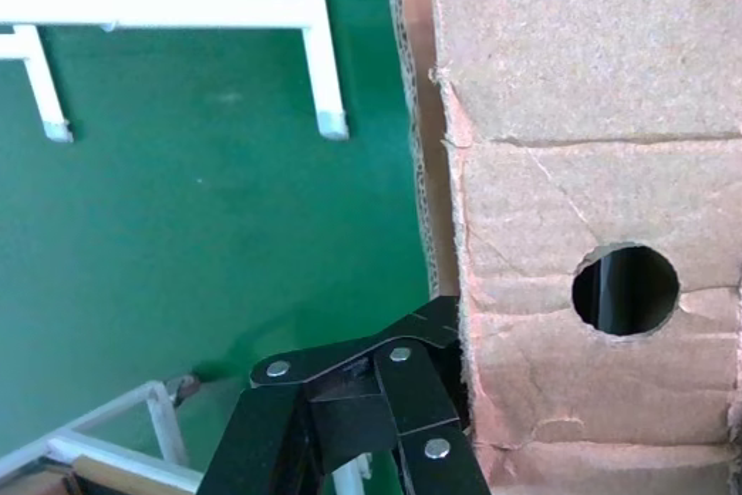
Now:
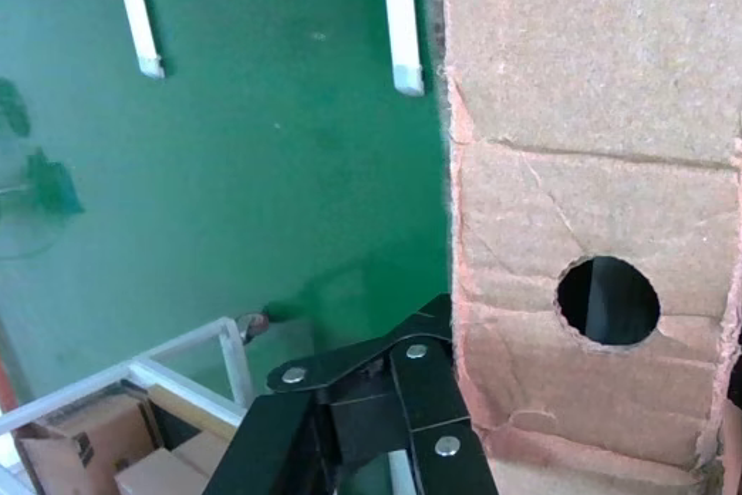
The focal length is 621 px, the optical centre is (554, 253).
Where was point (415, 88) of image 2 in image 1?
[340, 133]
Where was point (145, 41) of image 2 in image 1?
[51, 107]
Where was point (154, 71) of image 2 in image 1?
[61, 136]
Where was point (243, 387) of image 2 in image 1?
[176, 450]
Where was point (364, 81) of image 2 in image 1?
[286, 131]
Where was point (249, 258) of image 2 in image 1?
[174, 319]
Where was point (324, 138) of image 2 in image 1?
[249, 189]
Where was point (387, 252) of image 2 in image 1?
[320, 296]
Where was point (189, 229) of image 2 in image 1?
[106, 296]
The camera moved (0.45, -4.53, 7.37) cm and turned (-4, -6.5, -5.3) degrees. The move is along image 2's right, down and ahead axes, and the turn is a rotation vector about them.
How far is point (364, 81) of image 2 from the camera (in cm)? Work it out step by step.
In image 1: (286, 131)
Lens distortion: small
Without the rotation = (286, 131) rotated by (4, 6.5, 5.3) degrees = (376, 71)
Parallax in x = 376 − 364 = 12 px
Pixels from centre = 376 − 554 = -178 px
Depth = (focal length × move right − pixels from centre × move ahead) / parallax = (621 × 0.45 − (-178) × 7.37) / 12 = (279.45 − (-1311.86)) / 12 = 1591.31 / 12 = 132.6 cm
